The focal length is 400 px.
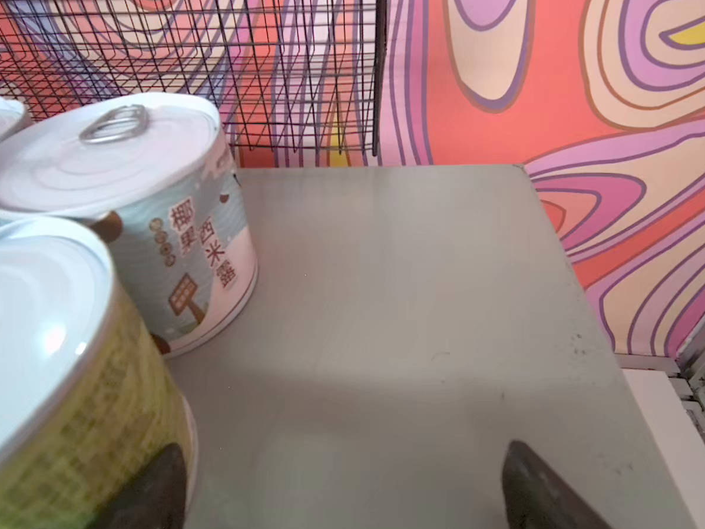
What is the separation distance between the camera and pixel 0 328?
0.071 metres

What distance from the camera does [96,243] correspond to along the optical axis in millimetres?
86

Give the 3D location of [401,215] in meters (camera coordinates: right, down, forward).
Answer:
(0.023, -0.023, 0.192)

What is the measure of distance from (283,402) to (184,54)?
14.61 inches

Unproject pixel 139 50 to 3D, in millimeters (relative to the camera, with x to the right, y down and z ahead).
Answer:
(-213, -201, 376)

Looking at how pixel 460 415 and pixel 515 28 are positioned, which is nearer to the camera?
pixel 460 415

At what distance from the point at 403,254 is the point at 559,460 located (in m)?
0.088

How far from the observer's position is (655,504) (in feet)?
0.347

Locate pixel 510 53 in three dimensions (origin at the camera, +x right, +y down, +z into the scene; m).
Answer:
(0.140, -0.177, 0.347)

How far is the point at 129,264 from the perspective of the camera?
0.360 ft

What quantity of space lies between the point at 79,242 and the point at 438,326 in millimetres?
113

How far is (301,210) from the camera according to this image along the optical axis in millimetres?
199

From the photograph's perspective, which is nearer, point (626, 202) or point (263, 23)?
point (263, 23)

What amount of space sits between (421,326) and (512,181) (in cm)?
10.3

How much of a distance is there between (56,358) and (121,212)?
0.152ft

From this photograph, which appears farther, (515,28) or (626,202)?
(626,202)

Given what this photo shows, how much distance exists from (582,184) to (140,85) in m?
0.472

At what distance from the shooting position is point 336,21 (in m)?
0.345

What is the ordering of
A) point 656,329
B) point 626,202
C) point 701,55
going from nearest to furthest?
point 701,55 < point 626,202 < point 656,329

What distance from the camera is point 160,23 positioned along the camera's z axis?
0.357 metres

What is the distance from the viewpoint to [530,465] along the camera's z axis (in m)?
0.087

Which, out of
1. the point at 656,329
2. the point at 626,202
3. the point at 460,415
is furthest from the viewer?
the point at 656,329

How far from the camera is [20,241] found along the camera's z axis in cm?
8.9
